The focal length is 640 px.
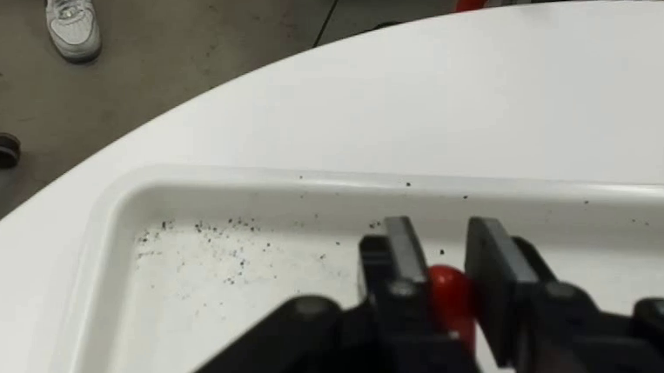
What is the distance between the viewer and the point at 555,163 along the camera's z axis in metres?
0.342

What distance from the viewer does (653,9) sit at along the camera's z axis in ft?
1.334

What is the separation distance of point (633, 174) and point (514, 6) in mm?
136

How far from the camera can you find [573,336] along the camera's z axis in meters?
0.110

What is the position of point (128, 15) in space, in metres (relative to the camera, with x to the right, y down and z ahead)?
(-0.474, -0.399, 1.478)

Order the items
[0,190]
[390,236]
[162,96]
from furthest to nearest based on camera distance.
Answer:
[162,96], [0,190], [390,236]

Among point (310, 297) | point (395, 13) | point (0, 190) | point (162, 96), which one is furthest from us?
point (395, 13)

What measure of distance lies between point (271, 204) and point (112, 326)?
0.089m

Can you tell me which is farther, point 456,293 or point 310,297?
point 456,293

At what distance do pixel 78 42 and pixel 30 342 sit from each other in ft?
3.852

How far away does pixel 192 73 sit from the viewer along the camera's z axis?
1380 millimetres

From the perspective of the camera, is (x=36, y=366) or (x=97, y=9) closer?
(x=36, y=366)

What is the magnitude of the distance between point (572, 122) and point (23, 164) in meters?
1.154

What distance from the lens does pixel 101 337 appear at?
267mm

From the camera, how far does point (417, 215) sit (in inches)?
11.92

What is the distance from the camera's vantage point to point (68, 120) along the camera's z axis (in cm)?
130.7

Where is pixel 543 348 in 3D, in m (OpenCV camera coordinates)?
(0.038, 0.029, 0.116)

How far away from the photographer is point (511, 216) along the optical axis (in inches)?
11.88

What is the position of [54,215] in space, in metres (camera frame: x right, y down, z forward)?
(-0.142, 0.015, 0.323)

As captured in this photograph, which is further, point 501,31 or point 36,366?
point 501,31

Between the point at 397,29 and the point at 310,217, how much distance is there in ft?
0.507

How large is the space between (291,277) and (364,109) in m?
0.115

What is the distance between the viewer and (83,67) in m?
1.389
